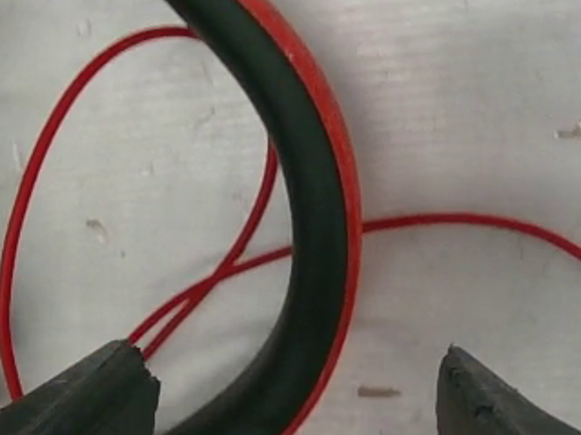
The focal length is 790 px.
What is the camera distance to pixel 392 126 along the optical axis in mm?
216

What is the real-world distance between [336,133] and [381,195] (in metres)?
0.044

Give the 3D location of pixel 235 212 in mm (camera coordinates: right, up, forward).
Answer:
(-16, 1, 229)

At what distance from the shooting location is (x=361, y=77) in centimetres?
21.6

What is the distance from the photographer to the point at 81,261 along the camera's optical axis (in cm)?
24.2

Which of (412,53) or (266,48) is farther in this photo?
(412,53)

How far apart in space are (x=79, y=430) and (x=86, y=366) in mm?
24

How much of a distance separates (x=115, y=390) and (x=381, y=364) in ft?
0.387

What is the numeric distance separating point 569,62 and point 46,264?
6.39 inches

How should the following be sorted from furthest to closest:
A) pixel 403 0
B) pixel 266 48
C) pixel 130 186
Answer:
1. pixel 130 186
2. pixel 403 0
3. pixel 266 48

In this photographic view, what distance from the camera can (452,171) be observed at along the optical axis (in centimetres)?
21.4

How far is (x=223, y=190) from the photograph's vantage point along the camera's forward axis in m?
0.229

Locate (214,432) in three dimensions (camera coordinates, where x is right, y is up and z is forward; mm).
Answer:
(-20, -56, 201)

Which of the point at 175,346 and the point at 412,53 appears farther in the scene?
the point at 175,346

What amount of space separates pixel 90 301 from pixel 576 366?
145mm

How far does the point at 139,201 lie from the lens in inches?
9.26

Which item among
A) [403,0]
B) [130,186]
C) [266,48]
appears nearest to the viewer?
[266,48]

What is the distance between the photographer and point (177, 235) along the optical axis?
0.234 m

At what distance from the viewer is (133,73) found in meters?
0.230

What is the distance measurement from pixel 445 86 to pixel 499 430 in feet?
0.431

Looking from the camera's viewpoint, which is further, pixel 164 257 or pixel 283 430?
pixel 164 257

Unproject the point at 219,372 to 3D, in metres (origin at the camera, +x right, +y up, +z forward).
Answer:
(-0.021, -0.047, 0.238)

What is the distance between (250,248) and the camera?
23.0cm
